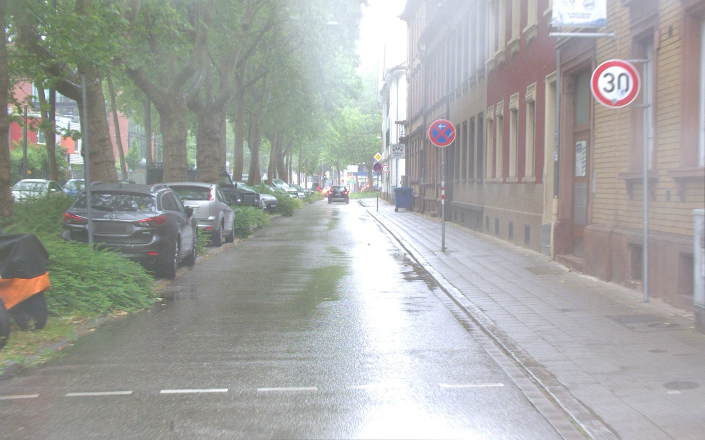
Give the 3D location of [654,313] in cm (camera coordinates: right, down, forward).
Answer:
(365, 117, 1508)

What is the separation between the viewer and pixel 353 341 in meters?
13.1

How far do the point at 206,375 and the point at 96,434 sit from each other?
254cm

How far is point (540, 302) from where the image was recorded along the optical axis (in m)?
16.5

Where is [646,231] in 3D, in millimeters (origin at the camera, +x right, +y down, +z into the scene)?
(4064, 223, 17274)

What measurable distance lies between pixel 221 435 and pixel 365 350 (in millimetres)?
4180

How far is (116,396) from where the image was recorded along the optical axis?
9684 millimetres

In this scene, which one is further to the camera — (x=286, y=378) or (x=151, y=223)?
(x=151, y=223)

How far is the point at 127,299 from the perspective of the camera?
1558cm

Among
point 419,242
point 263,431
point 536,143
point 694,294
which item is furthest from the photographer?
point 419,242

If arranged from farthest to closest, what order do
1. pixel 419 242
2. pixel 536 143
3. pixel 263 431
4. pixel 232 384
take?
1. pixel 419 242
2. pixel 536 143
3. pixel 232 384
4. pixel 263 431

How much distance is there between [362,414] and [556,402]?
64.0 inches

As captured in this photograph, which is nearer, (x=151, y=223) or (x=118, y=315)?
(x=118, y=315)

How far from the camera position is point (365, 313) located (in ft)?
51.3

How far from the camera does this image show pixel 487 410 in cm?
894

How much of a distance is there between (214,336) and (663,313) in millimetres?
5391

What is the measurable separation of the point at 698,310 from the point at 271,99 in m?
58.6

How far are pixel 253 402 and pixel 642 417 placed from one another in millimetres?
2835

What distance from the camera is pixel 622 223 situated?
18.6 m

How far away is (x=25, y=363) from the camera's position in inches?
437

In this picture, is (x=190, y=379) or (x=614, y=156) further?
(x=614, y=156)

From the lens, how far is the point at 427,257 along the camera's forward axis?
89.9 feet

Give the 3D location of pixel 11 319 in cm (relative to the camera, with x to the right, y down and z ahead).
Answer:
(-310, 94, 1153)
